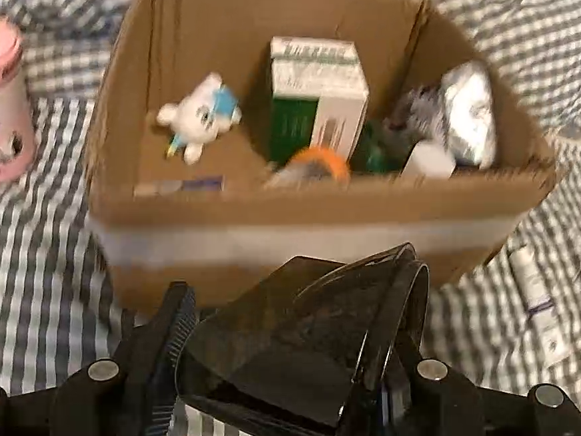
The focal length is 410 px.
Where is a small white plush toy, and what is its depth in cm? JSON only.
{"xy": [201, 123], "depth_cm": 34.7}
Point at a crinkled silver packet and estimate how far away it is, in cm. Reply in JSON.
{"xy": [468, 113], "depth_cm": 26.2}
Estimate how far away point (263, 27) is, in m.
0.345
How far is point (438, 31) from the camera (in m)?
0.331
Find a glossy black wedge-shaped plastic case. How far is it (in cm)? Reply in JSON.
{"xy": [301, 353], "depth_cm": 8.1}
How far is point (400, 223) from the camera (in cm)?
20.2
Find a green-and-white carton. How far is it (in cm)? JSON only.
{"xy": [318, 106], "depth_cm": 31.8}
